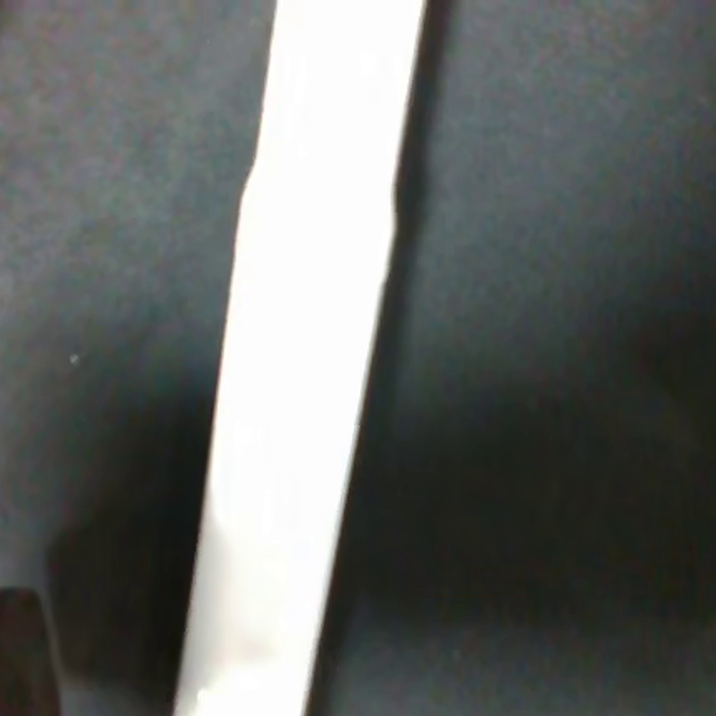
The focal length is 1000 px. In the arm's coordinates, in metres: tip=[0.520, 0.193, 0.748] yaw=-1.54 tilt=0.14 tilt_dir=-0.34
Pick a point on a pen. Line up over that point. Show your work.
Pen: at (306, 382)
Spot straight below the gripper: (445, 620)
Gap right in the image ~ -0.016 m
Gap up in the image ~ 0.035 m
Image right, in the arm's axes = (cos(yaw), sin(yaw)) = (cos(-1.54), sin(-1.54)) = (0.031, -1.000)
Image up, in the arm's axes = (-sin(yaw), cos(yaw)) = (1.000, 0.031)
Move = gap right * image right + gap up * image up = -0.016 * (0.031, -1.000) + 0.035 * (1.000, 0.031) = (0.035, 0.017) m
Target = tip + move = (0.520, 0.193) + (0.035, 0.017) = (0.555, 0.210) m
Distance to move = sqrt(0.035**2 + 0.017**2) = 0.039 m
Lined up already (within 0.02 m)? 0.039 >= 0.02, so no
